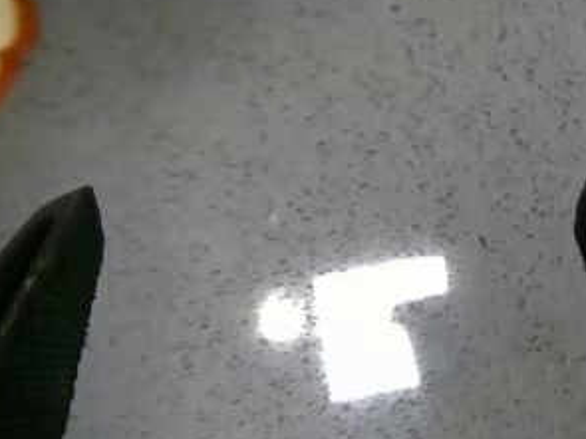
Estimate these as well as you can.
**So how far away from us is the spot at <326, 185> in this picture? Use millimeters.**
338 millimeters.

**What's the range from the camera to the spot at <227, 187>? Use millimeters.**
334 millimeters.

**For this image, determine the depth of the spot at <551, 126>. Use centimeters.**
34 centimeters.

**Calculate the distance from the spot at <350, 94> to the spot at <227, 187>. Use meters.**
0.08 meters.

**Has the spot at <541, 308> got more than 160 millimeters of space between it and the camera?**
Yes.

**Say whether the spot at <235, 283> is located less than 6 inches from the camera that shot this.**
No.

